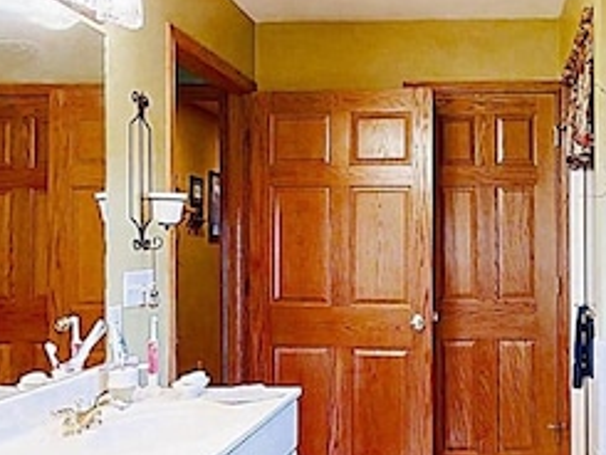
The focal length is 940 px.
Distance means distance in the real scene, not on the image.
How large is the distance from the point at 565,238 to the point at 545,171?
1.12ft

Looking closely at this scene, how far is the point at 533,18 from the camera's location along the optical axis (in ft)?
14.5

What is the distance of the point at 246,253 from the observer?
180 inches

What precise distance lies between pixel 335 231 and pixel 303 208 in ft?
0.62

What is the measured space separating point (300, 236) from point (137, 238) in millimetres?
1553

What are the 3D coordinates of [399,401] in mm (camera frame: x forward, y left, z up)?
(4381, -455, -819)

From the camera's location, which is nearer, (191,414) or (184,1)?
(191,414)

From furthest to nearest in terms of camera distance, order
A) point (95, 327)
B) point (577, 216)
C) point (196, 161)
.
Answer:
point (196, 161)
point (577, 216)
point (95, 327)

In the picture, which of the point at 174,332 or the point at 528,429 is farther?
the point at 528,429

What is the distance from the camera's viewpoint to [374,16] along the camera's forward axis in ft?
14.8

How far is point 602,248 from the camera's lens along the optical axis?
281 cm

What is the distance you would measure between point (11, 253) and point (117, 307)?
578 millimetres

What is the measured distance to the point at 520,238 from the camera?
446cm

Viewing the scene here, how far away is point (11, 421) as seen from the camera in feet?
7.82

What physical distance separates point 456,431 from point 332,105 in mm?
1691

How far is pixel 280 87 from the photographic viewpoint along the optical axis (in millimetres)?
4686

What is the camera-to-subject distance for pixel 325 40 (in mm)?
4656

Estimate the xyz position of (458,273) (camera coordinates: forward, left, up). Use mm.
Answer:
(4536, -764, -225)

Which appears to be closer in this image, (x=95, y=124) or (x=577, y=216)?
(x=95, y=124)

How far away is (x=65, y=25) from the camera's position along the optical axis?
263 centimetres

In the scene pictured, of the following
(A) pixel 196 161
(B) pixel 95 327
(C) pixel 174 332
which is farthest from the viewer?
(A) pixel 196 161

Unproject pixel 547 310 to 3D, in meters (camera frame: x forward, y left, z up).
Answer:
(4.41, -1.18, -0.40)

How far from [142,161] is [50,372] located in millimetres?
782
